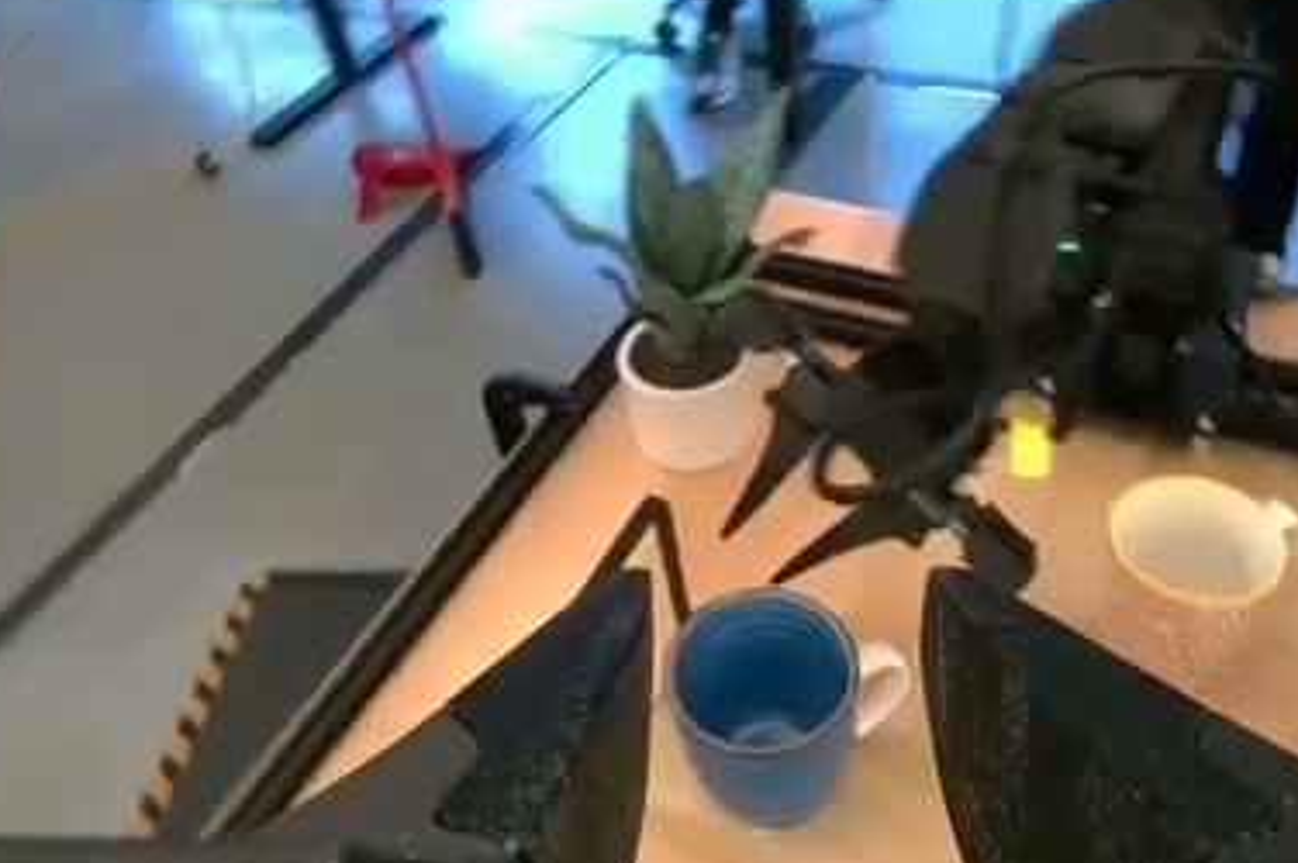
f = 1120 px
Prompt: How far off is the blue mug @ (781, 692) from the handle @ (1285, 522), in inches?
Response: 11.2 inches

Prompt: 9.2 inches wide hole, the blue mug pass or not
(yes/no)
Response: Yes

